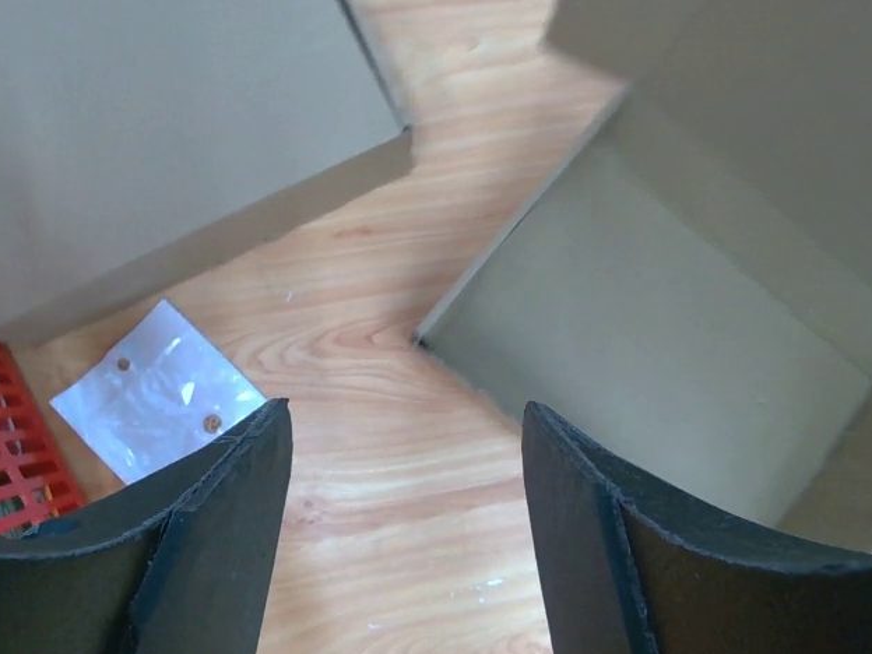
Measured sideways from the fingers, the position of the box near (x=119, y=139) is 15.6 cm to the left.
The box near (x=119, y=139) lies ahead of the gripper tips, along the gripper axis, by 20.6 cm.
